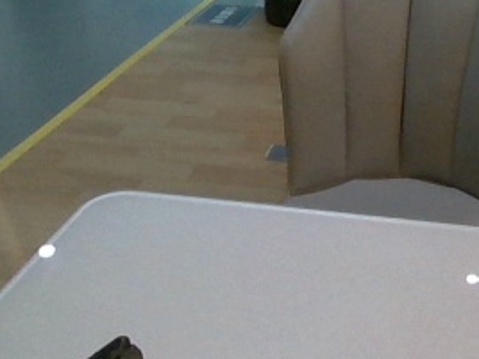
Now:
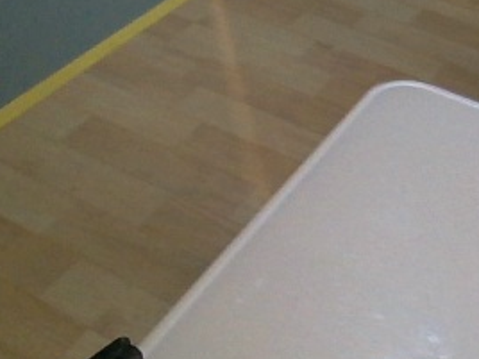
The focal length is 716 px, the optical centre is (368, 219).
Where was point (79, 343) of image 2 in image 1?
out of view
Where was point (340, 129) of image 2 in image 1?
[54, 239]
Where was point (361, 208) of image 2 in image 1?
[72, 291]
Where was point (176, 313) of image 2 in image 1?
out of view
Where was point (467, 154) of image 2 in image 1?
[166, 234]
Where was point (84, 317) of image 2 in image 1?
out of view
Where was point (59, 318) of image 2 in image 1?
out of view
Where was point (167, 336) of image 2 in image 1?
out of view
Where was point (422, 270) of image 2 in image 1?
[125, 323]
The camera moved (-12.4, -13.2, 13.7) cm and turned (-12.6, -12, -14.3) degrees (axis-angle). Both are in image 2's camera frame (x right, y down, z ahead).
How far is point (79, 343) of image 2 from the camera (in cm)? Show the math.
Same point in image 1: out of view, so can't triangulate
Depth by eye ≈ 133.0 cm
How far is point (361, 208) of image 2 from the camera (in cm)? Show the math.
Same point in image 1: (72, 291)
Lens distortion: small
Without the rotation = (72, 291) rotated by (12.6, 12, 14.3) degrees = (244, 81)
Disparity in y = 81 - 208 = -127 px
Pixels from centre = 81 - 219 = -138 px
Depth = (focal length × move down - pixels from centre × move ahead) / disparity = (716 × (-13.2) - (-138) × 13.7) / (-127) = (-9451.2 - (-1890.6)) / (-127) = -7560.6 / (-127) = 59.5 cm
